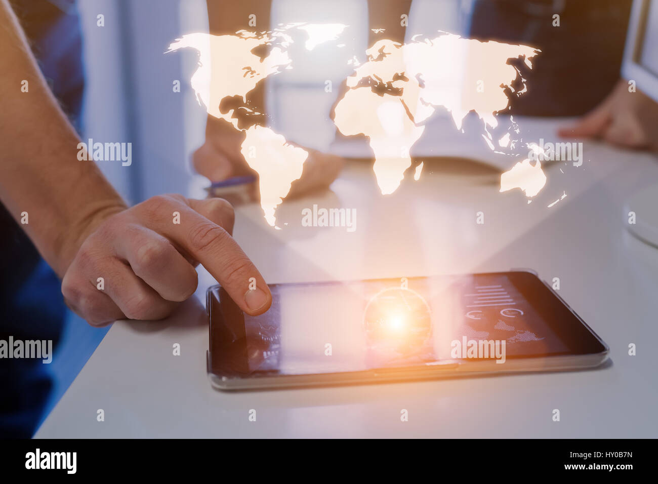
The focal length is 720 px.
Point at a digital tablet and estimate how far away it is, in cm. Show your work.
Pixel: (397, 333)
Edges: (210, 339), (585, 323)
Apparent size = √((585 - 210)² + (339 - 323)²) = 375 px
Physical size ≈ 21.5 cm
Distance = focal length × physical size / apparent size = 720 × 21.5 / 375 = 41.3 cm
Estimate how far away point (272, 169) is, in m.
0.580
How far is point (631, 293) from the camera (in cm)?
47.9
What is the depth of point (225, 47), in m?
0.512
